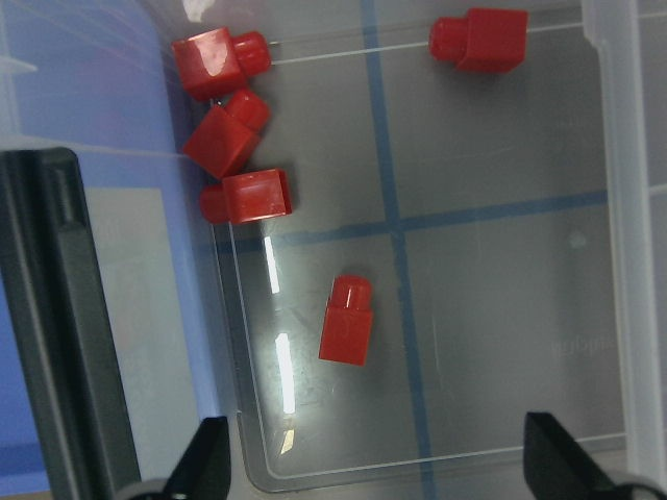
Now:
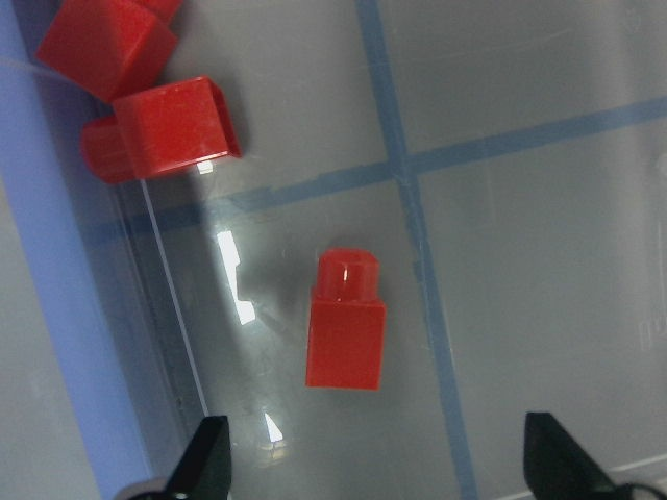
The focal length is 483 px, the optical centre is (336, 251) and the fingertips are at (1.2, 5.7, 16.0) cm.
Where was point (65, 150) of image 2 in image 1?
[190, 204]
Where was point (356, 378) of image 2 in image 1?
[351, 357]
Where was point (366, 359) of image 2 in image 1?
[358, 346]
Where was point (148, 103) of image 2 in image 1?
[242, 182]
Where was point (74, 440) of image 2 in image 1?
[186, 371]
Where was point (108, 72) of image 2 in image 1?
[222, 163]
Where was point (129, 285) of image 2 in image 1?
[214, 285]
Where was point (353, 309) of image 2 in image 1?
[353, 314]
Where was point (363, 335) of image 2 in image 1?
[357, 331]
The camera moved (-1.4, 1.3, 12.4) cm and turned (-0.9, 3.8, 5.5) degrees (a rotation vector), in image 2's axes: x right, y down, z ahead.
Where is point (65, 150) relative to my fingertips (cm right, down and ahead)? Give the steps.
Match in image 1: (190, 204)
Lens distortion: small
Without the rotation = (190, 204) rotated by (0.9, -3.8, -5.5) degrees = (150, 211)
Disparity in x = 150 - 65 = 85 px
Pixels from centre = 150 - 336 = -186 px
Depth = (focal length · move right - pixels from centre · move ahead) / disparity = (483 · (-1.4) - (-186) · 12.4) / 85 = (-676.2 - (-2306.4)) / 85 = 1630.2 / 85 = 19.2 cm
Right of the camera = (x - centre x) · depth / focal length = (65 - 336) · 19.2 / 483 = -10.8 cm
Down from the camera = (y - centre y) · depth / focal length = (150 - 251) · 19.2 / 483 = -4.0 cm
From the fingertips = (right, down, depth) - fingertips = (-10.8, -4.0, 19.2) - (1.2, 5.7, 16.0) = (-12.0, -9.7, 3.2) cm
Between the fingers? no
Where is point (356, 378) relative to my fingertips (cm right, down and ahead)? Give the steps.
Match in image 1: (351, 357)
Lens distortion: small
Without the rotation = (351, 357) rotated by (0.9, -3.8, -5.5) degrees = (329, 349)
Disparity in y = 349 - 378 = -29 px
Pixels from centre = 349 - 251 = 98 px
Depth = (focal length · move down - pixels from centre · move ahead) / disparity = (483 · 1.3 - 98 · 12.4) / (-29) = (627.9 - 1215.2) / (-29) = -587.3 / (-29) = 20.3 cm
Right of the camera = (x - centre x) · depth / focal length = (356 - 336) · 20.3 / 483 = 0.8 cm
Down from the camera = (y - centre y) · depth / focal length = (378 - 251) · 20.3 / 483 = 5.3 cm
From the fingertips = (right, down, depth) - fingertips = (0.8, 5.3, 20.3) - (1.2, 5.7, 16.0) = (-0.4, -0.4, 4.3) cm
Between the fingers? no
